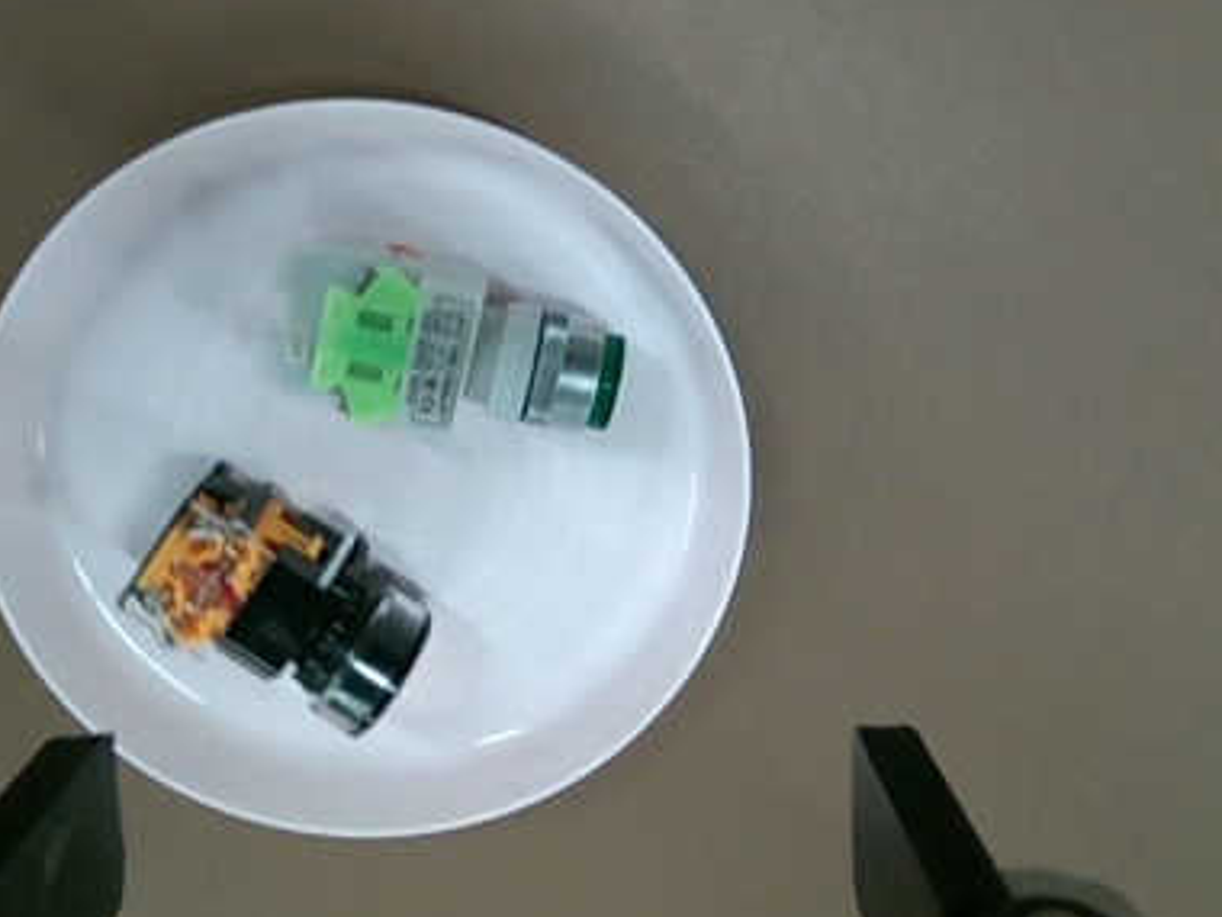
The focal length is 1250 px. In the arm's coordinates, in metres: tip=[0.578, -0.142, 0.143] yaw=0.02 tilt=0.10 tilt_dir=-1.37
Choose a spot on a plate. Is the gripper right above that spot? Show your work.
Plate: at (82, 394)
Where the gripper would land: (505, 411)
Offset right in the image ≈ -0.102 m
Offset up in the image ≈ 0.007 m
Image right, in the arm's axes = (cos(yaw), sin(yaw)) = (cos(0.02), sin(0.02)) = (1.000, 0.020)
Image up, in the arm's axes = (-sin(yaw), cos(yaw)) = (-0.020, 1.000)
Move = offset right * image right + offset up * image up = -0.102 * (1.000, 0.020) + 0.007 * (-0.020, 1.000) = (-0.102, 0.005) m
New position = tip + move = (0.578, -0.142) + (-0.102, 0.005) = (0.476, -0.137) m
Distance to move = sqrt((-0.102)^2 + 0.005^2) = 0.102 m
Lined up (within 0.02 m)? 0.102 >= 0.02, so no
